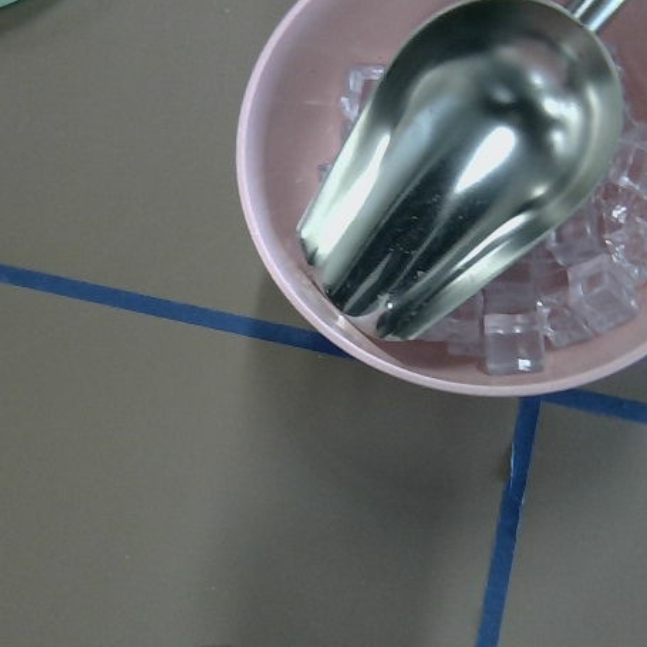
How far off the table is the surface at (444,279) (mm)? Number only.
70
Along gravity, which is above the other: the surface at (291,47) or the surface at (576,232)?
surface at (291,47)
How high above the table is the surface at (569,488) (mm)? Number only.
0
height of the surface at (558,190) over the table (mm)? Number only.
85
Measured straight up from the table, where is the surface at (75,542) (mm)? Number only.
0
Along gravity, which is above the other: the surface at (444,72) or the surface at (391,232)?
surface at (444,72)
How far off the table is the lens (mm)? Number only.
337
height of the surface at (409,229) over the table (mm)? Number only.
71
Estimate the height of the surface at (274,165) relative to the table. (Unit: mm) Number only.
72
